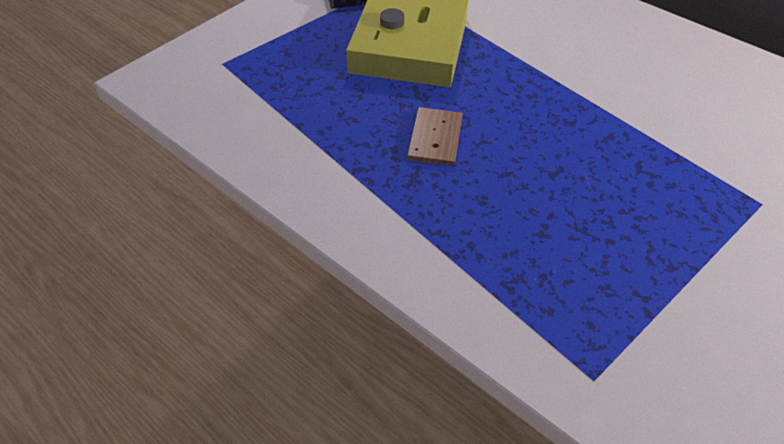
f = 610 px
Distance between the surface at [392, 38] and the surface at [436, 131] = 16cm
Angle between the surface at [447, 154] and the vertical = 90°
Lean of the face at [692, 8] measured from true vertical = 0°
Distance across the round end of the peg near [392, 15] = 3cm
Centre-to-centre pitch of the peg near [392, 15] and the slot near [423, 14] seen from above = 5cm
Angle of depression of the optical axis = 51°
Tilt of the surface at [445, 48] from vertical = 90°
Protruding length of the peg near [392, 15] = 1cm
